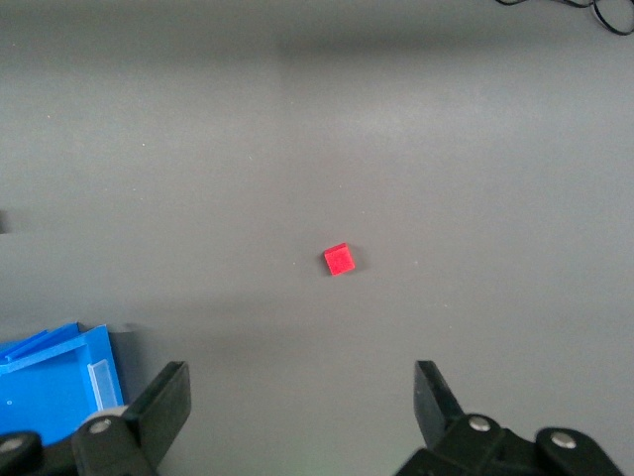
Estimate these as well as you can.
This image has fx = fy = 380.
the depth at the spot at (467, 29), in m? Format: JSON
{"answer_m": 0.56}
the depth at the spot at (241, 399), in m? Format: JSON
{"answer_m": 0.64}
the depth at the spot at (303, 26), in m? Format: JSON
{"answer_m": 0.56}
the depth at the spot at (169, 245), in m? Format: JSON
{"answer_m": 0.60}
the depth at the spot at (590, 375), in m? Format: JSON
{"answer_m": 0.64}
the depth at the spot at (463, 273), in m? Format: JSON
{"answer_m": 0.61}
